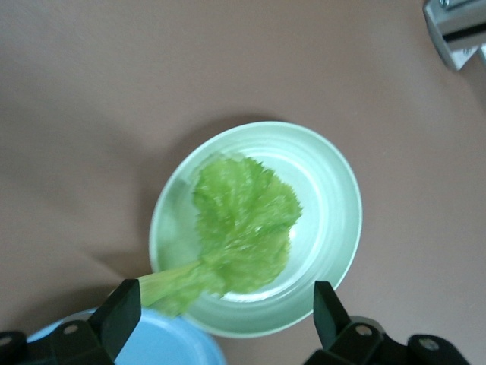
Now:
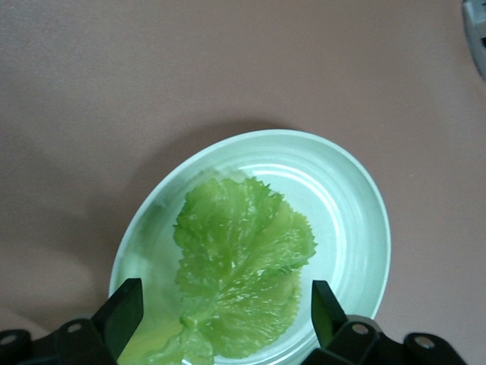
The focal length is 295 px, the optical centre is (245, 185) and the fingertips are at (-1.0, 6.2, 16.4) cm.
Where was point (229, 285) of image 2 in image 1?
[235, 238]
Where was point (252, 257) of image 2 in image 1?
[251, 217]
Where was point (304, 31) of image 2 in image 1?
[286, 42]
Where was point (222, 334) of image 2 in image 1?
[231, 274]
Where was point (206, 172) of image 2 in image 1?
[214, 155]
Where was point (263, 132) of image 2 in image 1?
[257, 124]
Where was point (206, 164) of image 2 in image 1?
[214, 149]
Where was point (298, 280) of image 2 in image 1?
[288, 237]
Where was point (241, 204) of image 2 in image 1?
[241, 178]
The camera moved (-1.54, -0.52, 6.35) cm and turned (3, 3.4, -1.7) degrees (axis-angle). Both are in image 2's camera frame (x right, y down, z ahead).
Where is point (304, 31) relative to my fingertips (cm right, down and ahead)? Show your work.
Same point in image 1: (286, 42)
Lens distortion: small
Without the rotation = (286, 42) rotated by (-3, -3.4, 1.7) degrees = (271, 62)
Parallax in x = 271 − 304 = -33 px
Pixels from centre = 271 − 245 = 26 px
Depth = (focal length × move right − pixels from centre × move ahead) / parallax = (295 × (-1.54) − 26 × 6.35) / (-33) = (-454.3 − 165.1) / (-33) = -619.4 / (-33) = 18.8 cm
Right of the camera = (x − centre x) × depth / focal length = (304 − 245) × 18.8 / 295 = 3.8 cm
Down from the camera = (y − centre y) × depth / focal length = (31 − 185) × 18.8 / 295 = -9.8 cm
Offset = (right, down, depth) − fingertips = (3.8, -9.8, 18.8) − (-1.0, 6.2, 16.4) = (4.8, -16.0, 2.4) cm
Between the fingers? no
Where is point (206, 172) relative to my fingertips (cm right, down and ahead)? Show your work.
Same point in image 1: (214, 155)
Lens distortion: small
Without the rotation = (214, 155) rotated by (-3, -3.4, 1.7) degrees = (197, 169)
Parallax in x = 197 − 206 = -9 px, too small to triangulate
Estimated depth ≈ 17.3 cm
Right of the camera = (x − centre x) × depth / focal length = (206 − 245) × 17.3 / 295 = -2.3 cm
Down from the camera = (y − centre y) × depth / focal length = (172 − 185) × 17.3 / 295 = -0.8 cm
Offset = (right, down, depth) − fingertips = (-2.3, -0.8, 17.3) − (-1.0, 6.2, 16.4) = (-1.3, -7.0, 0.9) cm
Between the fingers? no
